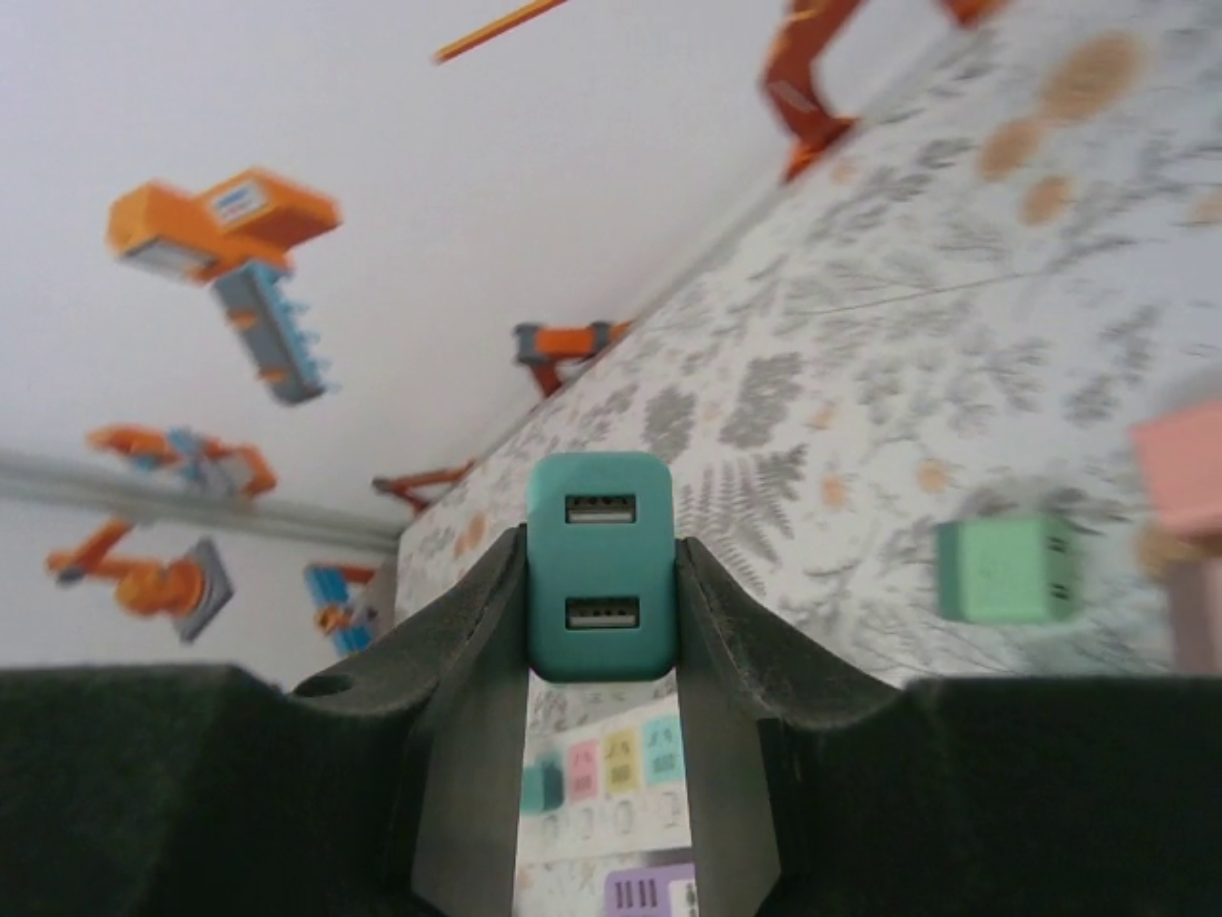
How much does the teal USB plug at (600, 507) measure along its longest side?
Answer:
3.8 cm
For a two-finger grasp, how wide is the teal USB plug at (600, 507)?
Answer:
2.4 cm
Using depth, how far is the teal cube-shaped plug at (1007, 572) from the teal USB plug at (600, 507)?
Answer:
22.2 cm
